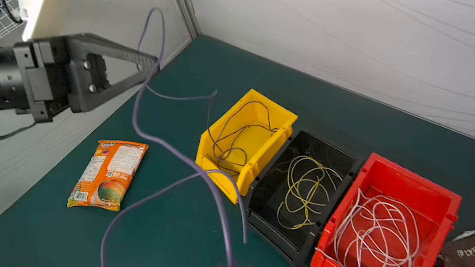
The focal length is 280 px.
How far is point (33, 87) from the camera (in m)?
0.240
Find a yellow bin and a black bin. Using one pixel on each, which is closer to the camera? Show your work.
Yellow bin: pixel (246, 137), depth: about 60.4 cm
Black bin: pixel (265, 200), depth: about 50.9 cm
Comparison: 50.9 < 60.4
Closer: black bin
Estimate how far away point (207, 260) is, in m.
0.481
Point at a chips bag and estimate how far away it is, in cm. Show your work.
Location: (106, 179)
Edge pixels: (93, 205), (122, 141)
Span in pixels = sqrt((122 - 93)^2 + (205 - 141)^2) = 70 px
Physical span: about 14.8 cm
Depth = focal length * physical span / span in pixels = 280 * 14.8 / 70 = 59.2 cm
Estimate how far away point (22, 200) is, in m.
0.655
